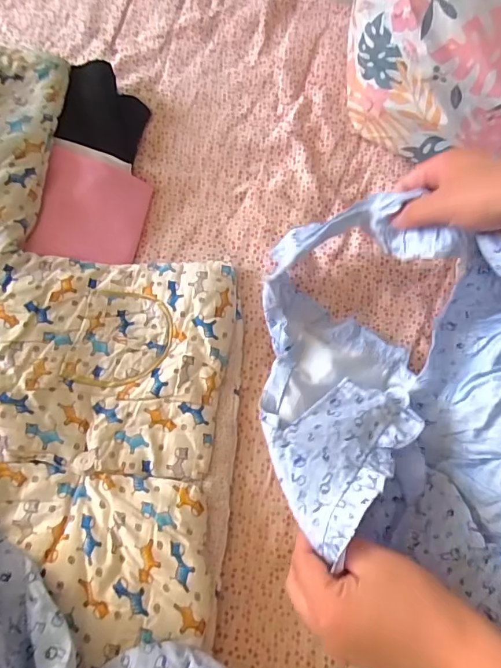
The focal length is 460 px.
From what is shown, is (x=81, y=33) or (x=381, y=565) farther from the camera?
(x=81, y=33)

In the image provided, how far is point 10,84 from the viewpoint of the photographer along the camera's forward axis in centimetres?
42.8

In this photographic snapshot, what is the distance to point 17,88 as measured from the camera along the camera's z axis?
1.406 feet

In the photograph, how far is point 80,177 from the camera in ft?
1.438

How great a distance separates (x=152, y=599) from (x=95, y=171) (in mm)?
374

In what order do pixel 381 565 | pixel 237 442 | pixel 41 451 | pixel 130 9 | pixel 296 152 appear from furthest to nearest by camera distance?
pixel 130 9
pixel 296 152
pixel 237 442
pixel 41 451
pixel 381 565

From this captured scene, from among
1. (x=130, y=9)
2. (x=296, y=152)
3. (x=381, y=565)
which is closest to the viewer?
(x=381, y=565)

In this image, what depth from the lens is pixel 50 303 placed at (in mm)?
384

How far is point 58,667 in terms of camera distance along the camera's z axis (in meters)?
0.268

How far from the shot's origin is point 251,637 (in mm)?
358

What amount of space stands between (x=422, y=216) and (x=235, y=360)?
193mm

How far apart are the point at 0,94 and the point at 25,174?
0.085 metres

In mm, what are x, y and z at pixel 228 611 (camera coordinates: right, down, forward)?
(-18, 221, 364)

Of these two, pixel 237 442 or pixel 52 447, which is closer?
pixel 52 447

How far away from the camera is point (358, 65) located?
0.458 m

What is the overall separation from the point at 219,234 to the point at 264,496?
0.836ft

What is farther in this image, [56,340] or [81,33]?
[81,33]

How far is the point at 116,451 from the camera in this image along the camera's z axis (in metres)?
0.365

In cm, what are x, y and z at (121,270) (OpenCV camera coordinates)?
(-11.8, -5.9, 41.9)

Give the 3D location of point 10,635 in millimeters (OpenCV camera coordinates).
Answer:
(-151, 190, 288)

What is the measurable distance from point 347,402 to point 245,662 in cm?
21.6

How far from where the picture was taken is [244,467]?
1.297 feet

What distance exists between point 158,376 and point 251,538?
0.507 feet
